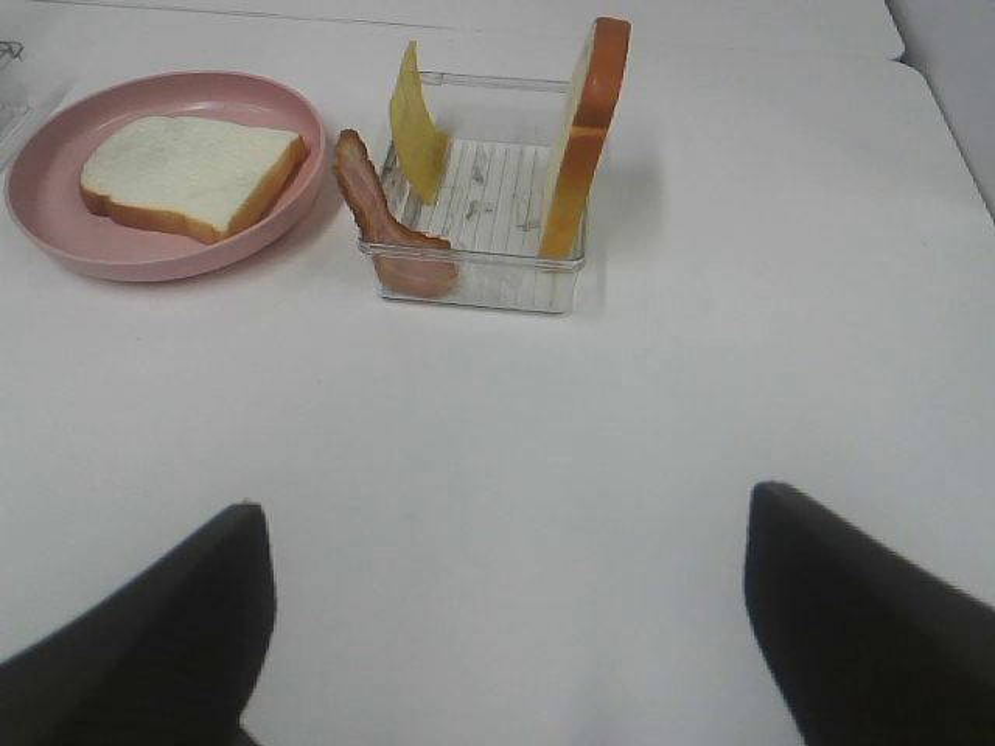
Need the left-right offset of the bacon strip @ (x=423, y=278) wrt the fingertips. left: 3.7cm
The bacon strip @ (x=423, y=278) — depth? approx. 46.3cm
